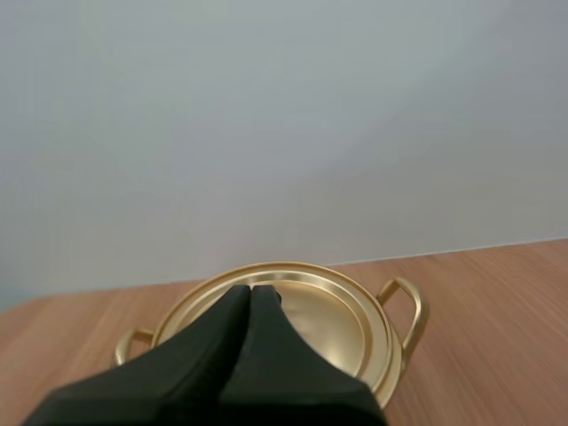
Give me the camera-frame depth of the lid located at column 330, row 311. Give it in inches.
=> 10.6 inches
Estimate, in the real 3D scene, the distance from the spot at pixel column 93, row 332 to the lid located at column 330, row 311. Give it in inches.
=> 10.7 inches
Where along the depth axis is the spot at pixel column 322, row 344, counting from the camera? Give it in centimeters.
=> 23.4 centimeters
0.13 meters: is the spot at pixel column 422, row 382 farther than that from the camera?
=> yes
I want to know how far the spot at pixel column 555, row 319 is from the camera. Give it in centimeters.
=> 32.6 centimeters
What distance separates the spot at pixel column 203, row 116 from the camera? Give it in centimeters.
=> 36.9 centimeters
